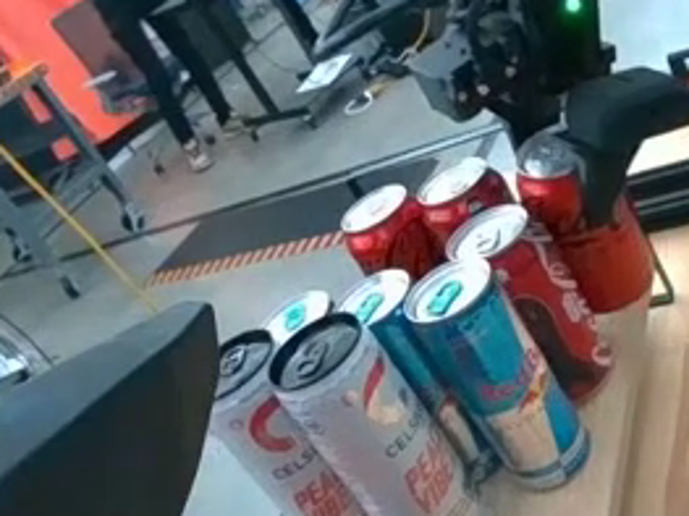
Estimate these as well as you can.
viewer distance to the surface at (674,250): 66.9 cm
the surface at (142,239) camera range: 439.4 cm
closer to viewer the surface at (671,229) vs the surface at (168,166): the surface at (671,229)
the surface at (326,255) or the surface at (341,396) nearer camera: the surface at (341,396)
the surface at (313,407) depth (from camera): 41.6 cm
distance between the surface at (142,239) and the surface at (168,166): 95.0 cm
